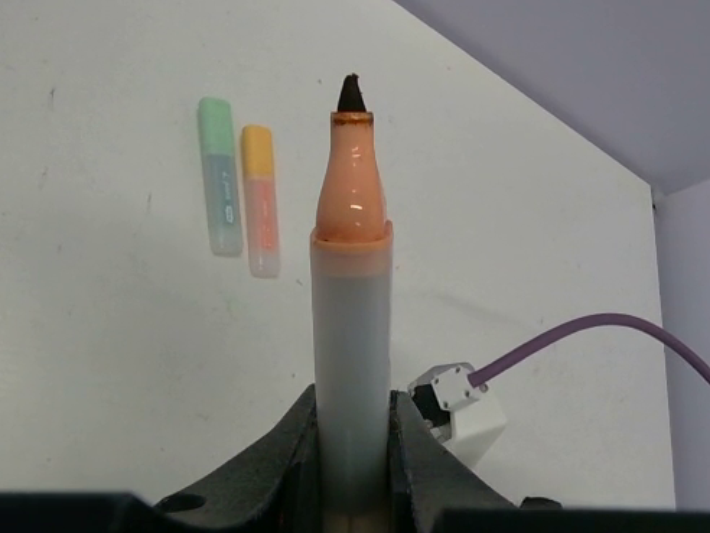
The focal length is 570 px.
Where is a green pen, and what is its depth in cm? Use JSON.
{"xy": [215, 116], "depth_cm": 41.9}
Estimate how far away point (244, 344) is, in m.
0.419
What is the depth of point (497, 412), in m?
0.316
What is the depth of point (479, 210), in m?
0.615
